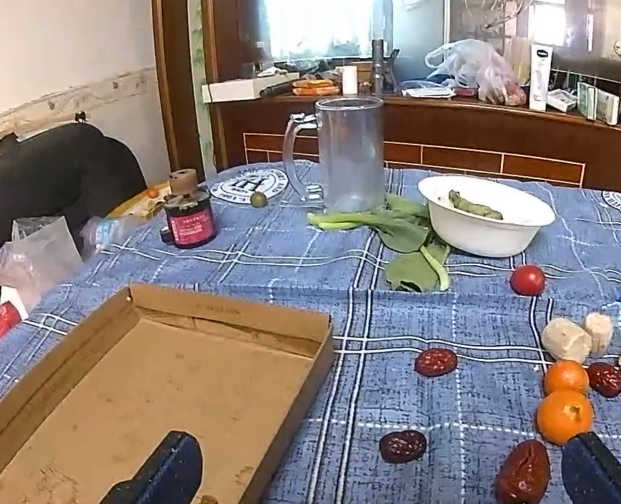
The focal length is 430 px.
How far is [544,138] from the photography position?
0.860 m

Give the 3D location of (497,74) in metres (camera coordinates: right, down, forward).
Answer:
(0.422, -0.438, 0.886)

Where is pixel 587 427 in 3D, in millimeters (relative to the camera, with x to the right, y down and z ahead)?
(163, 102, 198)

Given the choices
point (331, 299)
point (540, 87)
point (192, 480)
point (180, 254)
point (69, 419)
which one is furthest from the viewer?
point (540, 87)

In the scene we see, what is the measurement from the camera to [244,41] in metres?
1.333

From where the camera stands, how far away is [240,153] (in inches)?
53.47

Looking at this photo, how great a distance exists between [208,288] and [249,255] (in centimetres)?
9.8

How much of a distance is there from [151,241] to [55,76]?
1202 millimetres

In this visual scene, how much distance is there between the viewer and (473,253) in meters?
0.429

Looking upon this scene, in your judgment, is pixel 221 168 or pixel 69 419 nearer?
pixel 69 419

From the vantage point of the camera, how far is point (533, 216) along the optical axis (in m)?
0.425

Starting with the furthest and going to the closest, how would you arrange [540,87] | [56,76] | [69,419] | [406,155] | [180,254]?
1. [56,76]
2. [406,155]
3. [540,87]
4. [180,254]
5. [69,419]

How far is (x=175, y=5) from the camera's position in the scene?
4.336ft

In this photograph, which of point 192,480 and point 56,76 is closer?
point 192,480

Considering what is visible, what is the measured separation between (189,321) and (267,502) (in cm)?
18.3

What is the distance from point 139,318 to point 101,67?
4.746 ft

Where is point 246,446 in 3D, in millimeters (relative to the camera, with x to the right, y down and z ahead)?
(-43, 118, 242)

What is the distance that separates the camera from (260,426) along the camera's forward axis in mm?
256

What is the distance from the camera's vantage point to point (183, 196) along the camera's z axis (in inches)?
19.87

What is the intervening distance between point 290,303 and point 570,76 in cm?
103.1

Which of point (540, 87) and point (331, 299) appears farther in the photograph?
point (540, 87)

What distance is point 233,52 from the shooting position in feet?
4.292

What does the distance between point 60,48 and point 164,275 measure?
133.7 cm
